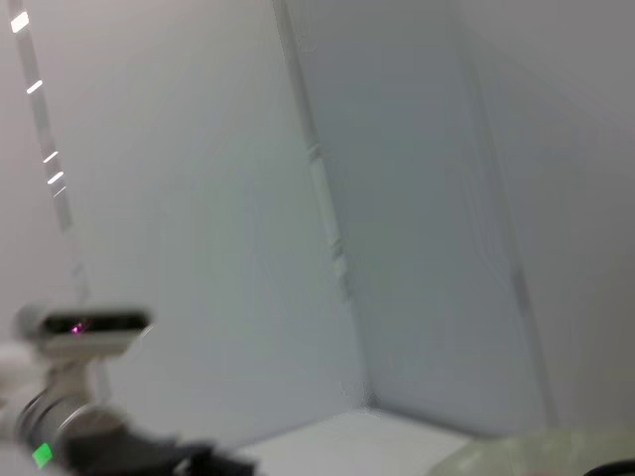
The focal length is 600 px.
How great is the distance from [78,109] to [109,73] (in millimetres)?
70

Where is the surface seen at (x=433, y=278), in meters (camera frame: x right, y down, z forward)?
(0.144, 0.051, 0.794)

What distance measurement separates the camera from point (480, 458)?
56.2cm

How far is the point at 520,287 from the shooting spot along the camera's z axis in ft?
2.17

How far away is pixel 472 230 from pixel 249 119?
0.43 m

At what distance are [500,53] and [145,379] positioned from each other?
63.6cm

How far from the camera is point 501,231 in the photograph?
668 millimetres

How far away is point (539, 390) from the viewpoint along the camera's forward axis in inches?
26.25

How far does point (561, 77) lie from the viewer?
1.835 feet

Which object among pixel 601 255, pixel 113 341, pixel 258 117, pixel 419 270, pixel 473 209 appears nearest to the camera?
pixel 113 341

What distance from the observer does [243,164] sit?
956 millimetres

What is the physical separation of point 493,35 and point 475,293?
0.29m

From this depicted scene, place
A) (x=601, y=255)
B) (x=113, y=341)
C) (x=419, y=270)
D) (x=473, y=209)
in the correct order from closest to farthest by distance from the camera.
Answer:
(x=113, y=341) → (x=601, y=255) → (x=473, y=209) → (x=419, y=270)

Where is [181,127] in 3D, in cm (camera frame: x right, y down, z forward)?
(-21.8, -17.1, 91.8)

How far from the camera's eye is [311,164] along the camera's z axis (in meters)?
1.01

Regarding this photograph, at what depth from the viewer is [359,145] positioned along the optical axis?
2.895 feet

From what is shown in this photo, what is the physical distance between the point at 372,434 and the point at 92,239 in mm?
482

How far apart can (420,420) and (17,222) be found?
2.067 ft

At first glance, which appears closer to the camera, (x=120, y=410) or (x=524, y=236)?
(x=524, y=236)

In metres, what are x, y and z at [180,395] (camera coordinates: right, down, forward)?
(-0.211, 0.228, 0.885)

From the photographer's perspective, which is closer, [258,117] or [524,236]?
[524,236]

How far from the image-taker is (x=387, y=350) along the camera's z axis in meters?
0.94

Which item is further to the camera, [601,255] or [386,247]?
[386,247]
